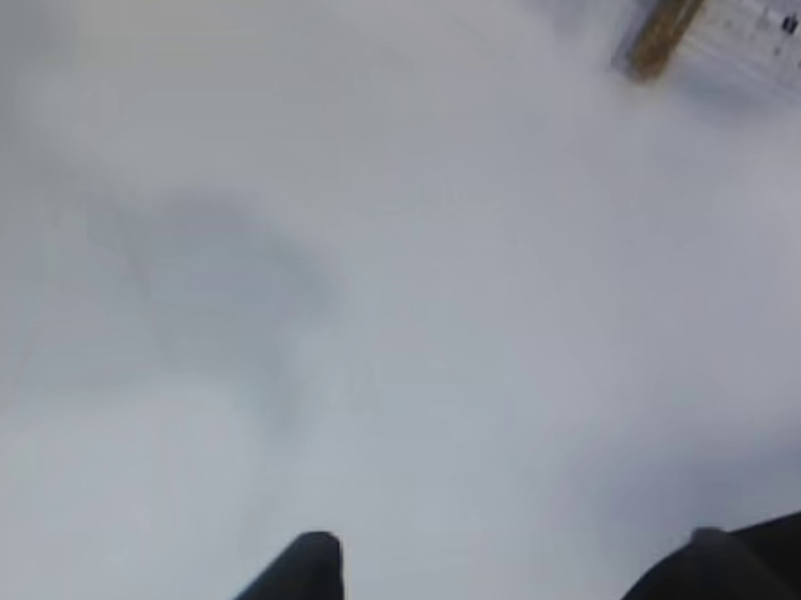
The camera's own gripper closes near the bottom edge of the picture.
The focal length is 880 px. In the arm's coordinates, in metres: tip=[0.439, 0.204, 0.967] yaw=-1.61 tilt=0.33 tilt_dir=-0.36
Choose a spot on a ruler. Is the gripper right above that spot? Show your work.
Ruler: at (713, 6)
Spot straight below the gripper: (443, 416)
Offset right in the picture ≈ 0.095 m
Offset up in the picture ≈ 0.149 m
Picture right, in the arm's axes = (cos(yaw), sin(yaw)) = (cos(-1.61), sin(-1.61)) = (-0.039, -0.999)
Picture up, in the arm's axes = (-sin(yaw), cos(yaw)) = (0.999, -0.039)
Move = offset right · picture right + offset up · picture up = 0.095 · (-0.039, -0.999) + 0.149 · (0.999, -0.039) = (0.145, -0.101) m
New position = tip + move = (0.439, 0.204) + (0.145, -0.101) = (0.584, 0.103) m
Distance to move = √(0.145² + (-0.101)²) = 0.177 m
Lined up (within 0.02 m)? 0.177 ≥ 0.02, so no
